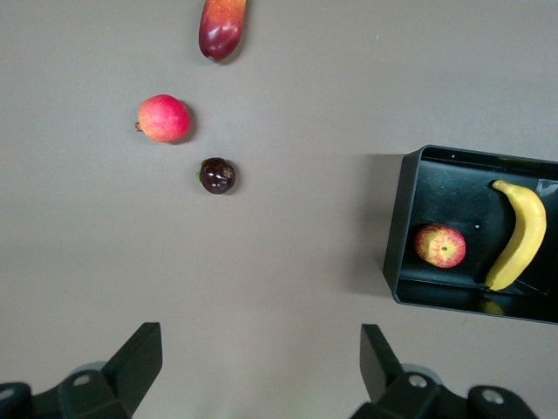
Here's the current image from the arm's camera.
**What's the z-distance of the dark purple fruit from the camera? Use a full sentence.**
Along the camera's viewing axis, the dark purple fruit is 54.7cm out.

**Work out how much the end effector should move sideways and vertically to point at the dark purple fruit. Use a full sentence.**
The in-plane displacement between the gripper axis and the dark purple fruit amounts to 9.4cm left and 8.9cm up.

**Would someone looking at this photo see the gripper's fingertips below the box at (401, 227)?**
Yes.

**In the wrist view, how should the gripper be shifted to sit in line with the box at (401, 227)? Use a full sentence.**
Relative to where the gripper currently aims, the box lies 19.7cm right and 0.8cm up.

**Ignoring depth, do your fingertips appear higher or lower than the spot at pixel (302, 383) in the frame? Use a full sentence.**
In the frame, the fingertips appear higher than the spot at pixel (302, 383).

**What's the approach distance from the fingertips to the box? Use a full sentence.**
Depth-wise, along the approach, the box lies in front of the fingers by 36.7cm.

